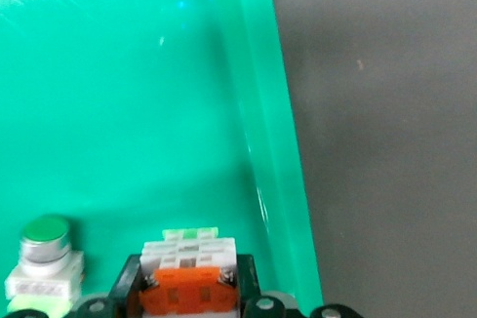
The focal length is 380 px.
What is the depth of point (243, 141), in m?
0.223
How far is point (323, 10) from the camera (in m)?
0.197
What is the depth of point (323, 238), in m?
0.255
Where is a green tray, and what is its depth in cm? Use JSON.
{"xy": [105, 91], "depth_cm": 20.9}
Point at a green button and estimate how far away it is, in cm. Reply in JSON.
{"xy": [49, 227], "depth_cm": 23.1}
